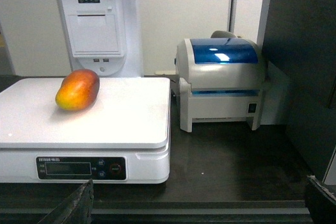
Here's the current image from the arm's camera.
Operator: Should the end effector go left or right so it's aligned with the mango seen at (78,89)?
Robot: Pretty sure it's left.
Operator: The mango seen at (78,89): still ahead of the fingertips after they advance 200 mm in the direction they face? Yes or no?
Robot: Yes.
